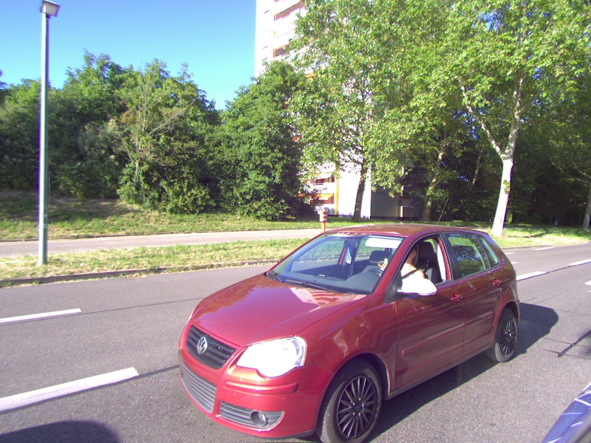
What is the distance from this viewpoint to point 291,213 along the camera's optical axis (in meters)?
24.0

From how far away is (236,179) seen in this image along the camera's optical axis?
73.2ft

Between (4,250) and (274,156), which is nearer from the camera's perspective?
(4,250)

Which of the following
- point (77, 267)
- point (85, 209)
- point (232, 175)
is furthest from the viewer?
point (232, 175)

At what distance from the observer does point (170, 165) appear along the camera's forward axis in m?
21.2

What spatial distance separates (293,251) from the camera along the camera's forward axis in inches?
156

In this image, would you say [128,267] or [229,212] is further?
[229,212]

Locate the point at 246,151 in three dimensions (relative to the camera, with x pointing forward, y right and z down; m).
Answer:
(22.06, -2.99, -4.06)

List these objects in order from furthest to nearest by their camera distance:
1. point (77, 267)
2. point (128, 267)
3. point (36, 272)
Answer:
point (128, 267), point (77, 267), point (36, 272)

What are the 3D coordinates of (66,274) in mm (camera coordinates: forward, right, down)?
(8421, -5278, 1180)

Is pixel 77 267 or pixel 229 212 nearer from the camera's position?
pixel 77 267

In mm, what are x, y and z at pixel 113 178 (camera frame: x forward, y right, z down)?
(19499, -9768, -2219)

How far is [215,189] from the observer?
74.7 ft

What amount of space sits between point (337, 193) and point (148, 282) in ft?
135

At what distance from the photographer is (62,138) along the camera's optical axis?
62.0ft

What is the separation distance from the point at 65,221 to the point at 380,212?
37.1 metres

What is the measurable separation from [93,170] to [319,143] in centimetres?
1241

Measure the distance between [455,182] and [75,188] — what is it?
1456 inches

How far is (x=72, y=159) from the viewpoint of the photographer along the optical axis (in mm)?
18716

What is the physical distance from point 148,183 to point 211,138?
5.17m

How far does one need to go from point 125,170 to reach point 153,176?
1448 mm

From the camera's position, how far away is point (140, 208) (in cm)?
1879

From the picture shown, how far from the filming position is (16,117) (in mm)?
19994
